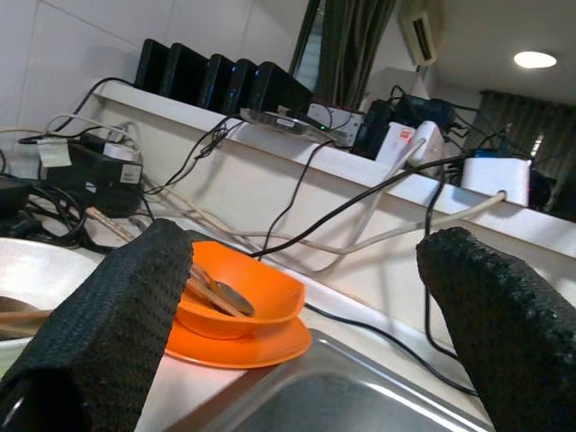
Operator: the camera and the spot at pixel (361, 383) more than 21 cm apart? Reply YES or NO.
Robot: YES.
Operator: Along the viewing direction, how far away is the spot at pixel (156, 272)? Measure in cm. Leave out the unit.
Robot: 7.8
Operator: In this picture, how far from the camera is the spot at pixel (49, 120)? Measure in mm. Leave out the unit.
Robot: 719
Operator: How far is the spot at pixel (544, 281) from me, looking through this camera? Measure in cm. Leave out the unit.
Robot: 6.9
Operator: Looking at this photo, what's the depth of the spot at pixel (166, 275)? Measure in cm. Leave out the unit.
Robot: 8.4
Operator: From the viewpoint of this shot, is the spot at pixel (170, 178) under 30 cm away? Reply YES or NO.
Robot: NO.
